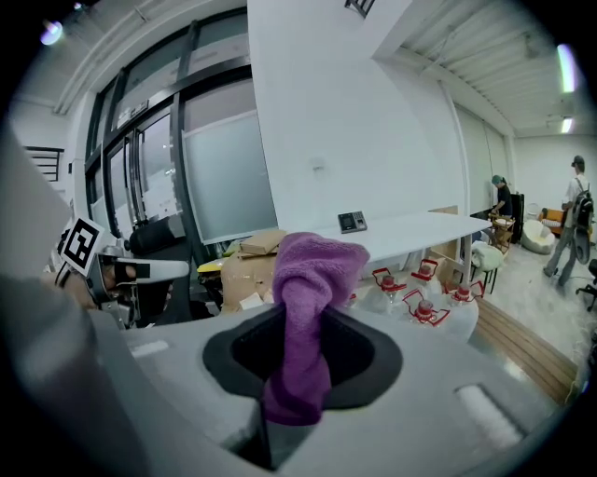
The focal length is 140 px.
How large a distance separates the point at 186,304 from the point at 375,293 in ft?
3.264

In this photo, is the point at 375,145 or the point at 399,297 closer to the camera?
the point at 399,297

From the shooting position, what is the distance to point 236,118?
113.9 cm

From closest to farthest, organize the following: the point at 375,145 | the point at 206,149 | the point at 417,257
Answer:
the point at 417,257
the point at 375,145
the point at 206,149

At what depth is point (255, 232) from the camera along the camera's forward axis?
1431 mm

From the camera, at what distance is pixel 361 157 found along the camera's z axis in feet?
3.279

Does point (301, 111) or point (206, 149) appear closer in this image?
point (301, 111)

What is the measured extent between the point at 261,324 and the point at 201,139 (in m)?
1.874

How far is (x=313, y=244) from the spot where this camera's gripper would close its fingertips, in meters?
0.050

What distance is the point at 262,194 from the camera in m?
1.343

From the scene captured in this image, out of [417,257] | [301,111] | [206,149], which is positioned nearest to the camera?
[417,257]

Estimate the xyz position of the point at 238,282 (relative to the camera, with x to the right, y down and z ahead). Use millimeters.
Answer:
(-372, 281, 787)

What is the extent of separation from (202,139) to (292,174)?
116.4cm

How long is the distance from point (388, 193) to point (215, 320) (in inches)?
53.70

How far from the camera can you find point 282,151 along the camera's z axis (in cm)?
94.9

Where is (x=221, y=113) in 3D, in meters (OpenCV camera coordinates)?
(-0.847, -1.328, 1.115)

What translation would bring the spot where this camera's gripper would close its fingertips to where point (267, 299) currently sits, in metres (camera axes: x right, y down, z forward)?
(-0.175, 0.299, 0.627)

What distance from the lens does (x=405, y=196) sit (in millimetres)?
1096

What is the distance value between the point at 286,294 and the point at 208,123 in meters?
1.912

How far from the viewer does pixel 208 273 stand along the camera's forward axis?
1.049m

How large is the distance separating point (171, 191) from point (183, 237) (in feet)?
3.464

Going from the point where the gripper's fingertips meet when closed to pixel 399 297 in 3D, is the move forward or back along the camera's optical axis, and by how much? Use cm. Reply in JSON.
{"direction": "forward", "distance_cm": 47.6}

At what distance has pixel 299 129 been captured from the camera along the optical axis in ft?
3.019

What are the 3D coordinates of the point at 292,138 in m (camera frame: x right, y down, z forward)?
(-0.058, -0.735, 0.935)

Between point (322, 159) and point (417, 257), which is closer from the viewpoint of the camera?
point (417, 257)

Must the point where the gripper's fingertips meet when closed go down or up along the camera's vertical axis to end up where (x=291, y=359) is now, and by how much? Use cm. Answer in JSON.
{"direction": "down", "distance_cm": 4.2}

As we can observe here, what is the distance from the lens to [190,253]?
645mm
